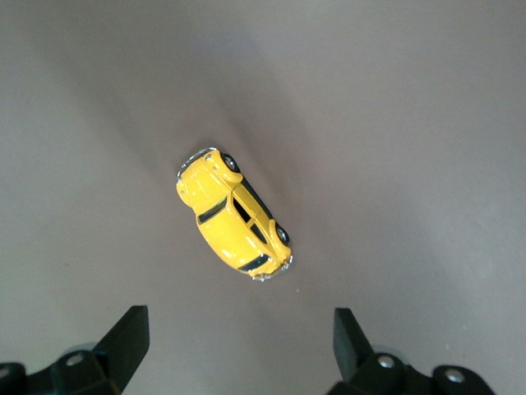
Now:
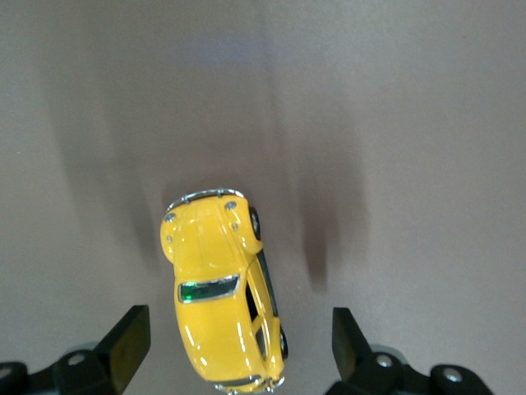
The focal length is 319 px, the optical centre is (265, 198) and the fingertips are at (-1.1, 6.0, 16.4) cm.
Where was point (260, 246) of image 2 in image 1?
[240, 176]
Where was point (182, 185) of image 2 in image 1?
[179, 149]
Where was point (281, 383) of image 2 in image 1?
[292, 260]
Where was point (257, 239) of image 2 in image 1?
[235, 171]
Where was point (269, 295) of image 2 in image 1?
[259, 205]
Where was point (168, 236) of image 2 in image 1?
[182, 191]
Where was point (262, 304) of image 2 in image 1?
[251, 210]
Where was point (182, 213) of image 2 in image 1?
[184, 174]
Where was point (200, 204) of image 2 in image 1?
[192, 165]
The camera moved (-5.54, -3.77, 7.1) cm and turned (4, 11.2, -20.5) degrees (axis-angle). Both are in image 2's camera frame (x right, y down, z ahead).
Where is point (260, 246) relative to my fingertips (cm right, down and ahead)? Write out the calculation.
Same point in image 1: (240, 176)
Lens distortion: small
Corrected for the turn = (240, 176) rotated by (-4, -11.2, 20.5) degrees = (183, 179)
Parallax in x = 183 - 260 = -77 px
Pixels from centre = 183 - 265 = -82 px
Depth = (focal length * move right - pixels from centre * move ahead) / parallax = (319 * (-5.54) - (-82) * 7.1) / (-77) = (-1767.26 - (-582.2)) / (-77) = -1185.06 / (-77) = 15.4 cm
Right of the camera = (x - centre x) * depth / focal length = (260 - 265) * 15.4 / 319 = -0.2 cm
Down from the camera = (y - centre y) * depth / focal length = (246 - 198) * 15.4 / 319 = 2.3 cm
Offset = (right, down, depth) - fingertips = (-0.2, 2.3, 15.4) - (-1.1, 6.0, 16.4) = (0.9, -3.7, -1.0) cm
Between the fingers? no
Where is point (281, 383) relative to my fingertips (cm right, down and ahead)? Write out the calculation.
Same point in image 1: (292, 260)
Lens distortion: small
Corrected for the turn = (292, 260) rotated by (-4, -11.2, 20.5) degrees = (202, 278)
Parallax in y = 278 - 383 = -105 px
Pixels from centre = 278 - 198 = 80 px
Depth = (focal length * move down - pixels from centre * move ahead) / parallax = (319 * (-3.77) - 80 * 7.1) / (-105) = (-1202.63 - 568) / (-105) = -1770.63 / (-105) = 16.9 cm
Right of the camera = (x - centre x) * depth / focal length = (281 - 265) * 16.9 / 319 = 0.8 cm
Down from the camera = (y - centre y) * depth / focal length = (383 - 198) * 16.9 / 319 = 9.8 cm
Offset = (right, down, depth) - fingertips = (0.8, 9.8, 16.9) - (-1.1, 6.0, 16.4) = (1.9, 3.8, 0.5) cm
Between the fingers? no
